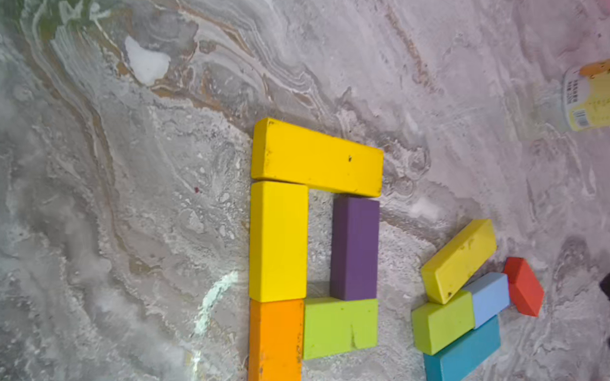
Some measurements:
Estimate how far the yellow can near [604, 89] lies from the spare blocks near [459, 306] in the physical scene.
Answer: 22.9 cm
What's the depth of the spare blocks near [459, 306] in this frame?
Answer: 23.1 cm
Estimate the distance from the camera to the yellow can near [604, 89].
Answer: 32.0 cm
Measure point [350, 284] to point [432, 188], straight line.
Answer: 9.8 cm
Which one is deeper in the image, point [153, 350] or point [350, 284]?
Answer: point [350, 284]
